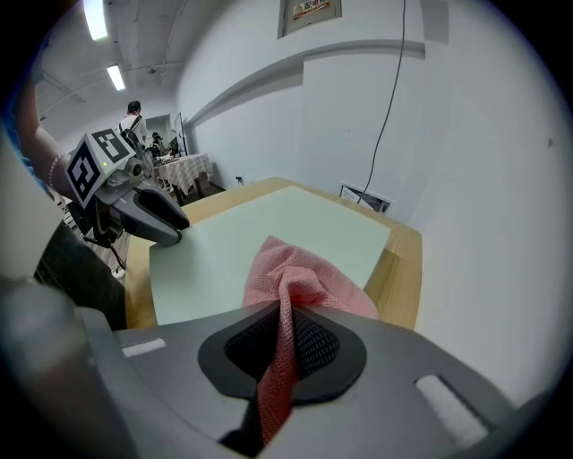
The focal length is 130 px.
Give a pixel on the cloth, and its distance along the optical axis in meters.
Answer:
[300, 273], 0.117 meters

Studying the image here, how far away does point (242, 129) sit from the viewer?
1243 mm

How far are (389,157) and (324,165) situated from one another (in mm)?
372

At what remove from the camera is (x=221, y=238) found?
0.18 meters

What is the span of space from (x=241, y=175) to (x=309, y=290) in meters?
1.85

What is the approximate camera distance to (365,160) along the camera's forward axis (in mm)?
586

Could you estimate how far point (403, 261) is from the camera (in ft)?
0.72

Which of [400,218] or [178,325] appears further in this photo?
[400,218]

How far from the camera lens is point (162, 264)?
0.13 meters

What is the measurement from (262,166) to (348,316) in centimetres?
144.4

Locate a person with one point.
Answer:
(135, 121)

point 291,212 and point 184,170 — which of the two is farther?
point 184,170

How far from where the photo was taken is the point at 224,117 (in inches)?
53.63

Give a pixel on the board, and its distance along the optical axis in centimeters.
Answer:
(260, 229), 19.3 centimeters

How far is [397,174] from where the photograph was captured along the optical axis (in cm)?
49.8

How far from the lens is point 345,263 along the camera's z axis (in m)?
0.15

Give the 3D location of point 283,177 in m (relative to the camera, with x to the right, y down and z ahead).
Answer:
(-0.022, -0.503, 1.157)

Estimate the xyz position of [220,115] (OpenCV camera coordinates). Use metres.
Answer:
(-0.885, -1.606, 1.389)

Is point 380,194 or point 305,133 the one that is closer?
point 380,194

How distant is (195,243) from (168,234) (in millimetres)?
38
